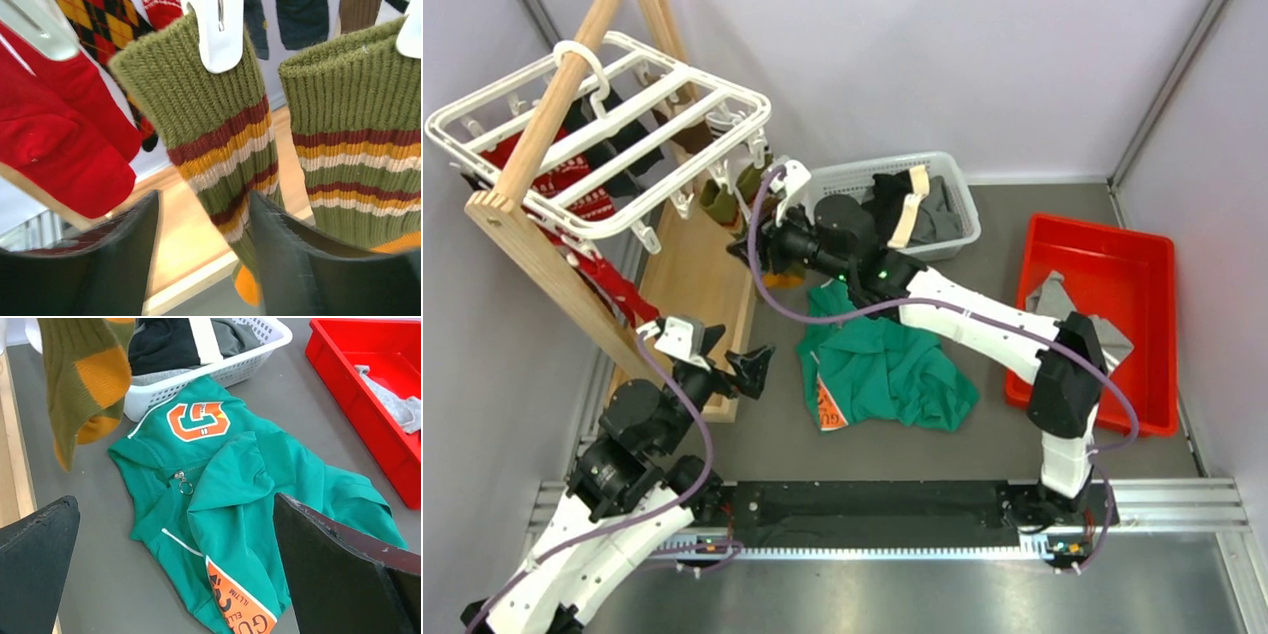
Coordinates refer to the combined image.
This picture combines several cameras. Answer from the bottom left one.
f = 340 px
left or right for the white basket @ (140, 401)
left
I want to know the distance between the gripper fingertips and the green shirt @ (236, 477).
roughly 27.7 cm
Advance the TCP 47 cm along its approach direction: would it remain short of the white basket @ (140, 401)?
no
